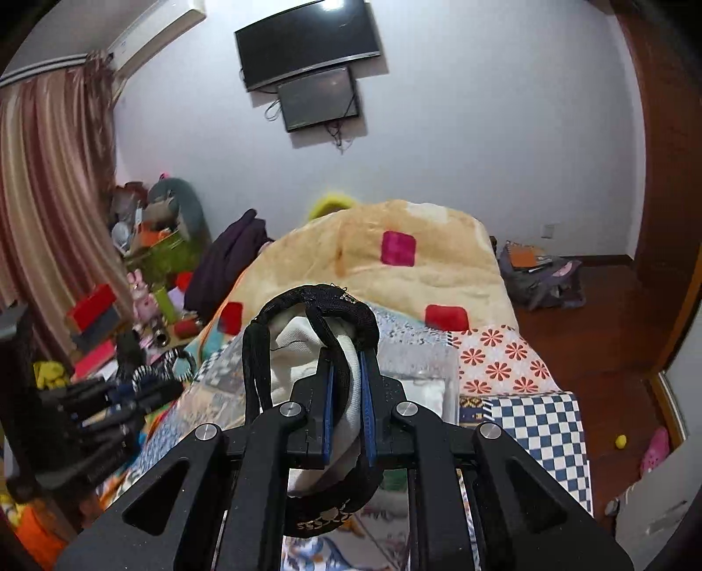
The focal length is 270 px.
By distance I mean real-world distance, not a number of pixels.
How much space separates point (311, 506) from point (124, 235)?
210.1 cm

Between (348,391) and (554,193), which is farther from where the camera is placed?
(554,193)

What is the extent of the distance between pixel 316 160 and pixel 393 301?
1115 mm

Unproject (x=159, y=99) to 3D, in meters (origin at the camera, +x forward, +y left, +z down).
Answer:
(1.189, 1.277, -1.334)

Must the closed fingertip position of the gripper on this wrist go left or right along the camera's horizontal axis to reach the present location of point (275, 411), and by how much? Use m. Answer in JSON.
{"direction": "left", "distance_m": 0.022}

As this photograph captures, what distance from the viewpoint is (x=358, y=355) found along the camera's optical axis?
0.113 m

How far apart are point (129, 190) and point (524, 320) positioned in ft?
8.439

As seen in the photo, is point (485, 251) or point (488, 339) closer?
point (488, 339)

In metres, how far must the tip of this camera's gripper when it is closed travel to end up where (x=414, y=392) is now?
0.153

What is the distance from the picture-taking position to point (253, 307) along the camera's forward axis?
2.166 ft

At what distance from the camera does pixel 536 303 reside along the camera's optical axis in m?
1.069

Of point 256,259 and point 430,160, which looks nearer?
point 256,259

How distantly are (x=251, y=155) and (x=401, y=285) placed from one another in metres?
1.303

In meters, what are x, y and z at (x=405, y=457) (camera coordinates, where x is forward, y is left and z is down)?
(0.064, -0.017, 0.046)

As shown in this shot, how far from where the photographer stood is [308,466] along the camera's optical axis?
0.066 m

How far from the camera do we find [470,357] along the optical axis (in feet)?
1.297

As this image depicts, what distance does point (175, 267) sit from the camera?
144.7cm

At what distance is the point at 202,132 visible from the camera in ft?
4.327

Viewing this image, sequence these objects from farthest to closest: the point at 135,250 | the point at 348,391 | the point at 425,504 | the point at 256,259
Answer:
the point at 135,250, the point at 256,259, the point at 348,391, the point at 425,504

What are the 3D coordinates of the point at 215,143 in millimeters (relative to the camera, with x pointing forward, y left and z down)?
(1355, 785, -909)

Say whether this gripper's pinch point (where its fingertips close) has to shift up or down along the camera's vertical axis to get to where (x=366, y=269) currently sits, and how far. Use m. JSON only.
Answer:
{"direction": "up", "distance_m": 0.087}

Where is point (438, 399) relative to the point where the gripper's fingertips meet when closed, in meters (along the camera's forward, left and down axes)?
(0.103, -0.089, 0.066)

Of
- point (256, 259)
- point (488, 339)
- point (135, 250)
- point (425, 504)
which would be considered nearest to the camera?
point (425, 504)

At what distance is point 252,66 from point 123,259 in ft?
4.722

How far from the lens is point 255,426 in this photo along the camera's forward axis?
0.070m

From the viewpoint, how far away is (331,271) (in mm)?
673

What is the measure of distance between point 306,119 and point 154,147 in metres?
1.211
